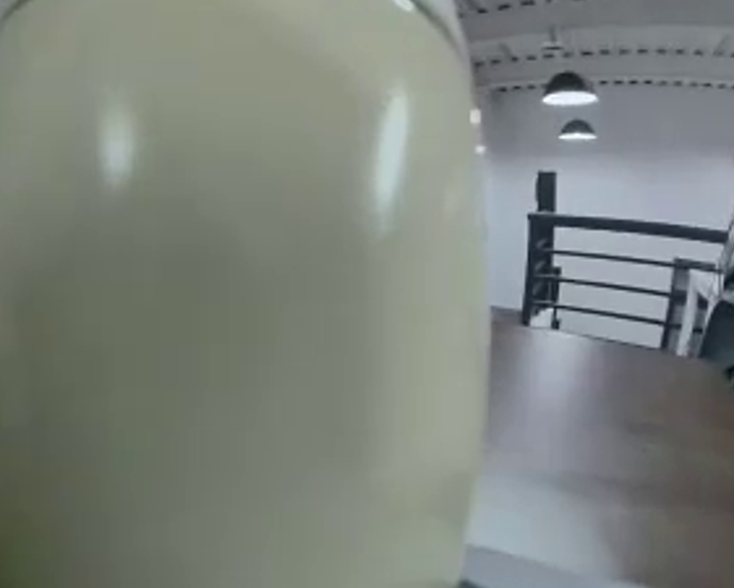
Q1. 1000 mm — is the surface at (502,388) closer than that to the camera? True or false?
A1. true

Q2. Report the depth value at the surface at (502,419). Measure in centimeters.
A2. The camera is 62.6 cm from the surface at (502,419).

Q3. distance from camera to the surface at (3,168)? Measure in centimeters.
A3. Looks like 4.8 cm.

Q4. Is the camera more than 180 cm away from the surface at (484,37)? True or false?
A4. true

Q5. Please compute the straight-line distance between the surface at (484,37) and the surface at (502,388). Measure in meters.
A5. roughly 4.248 m

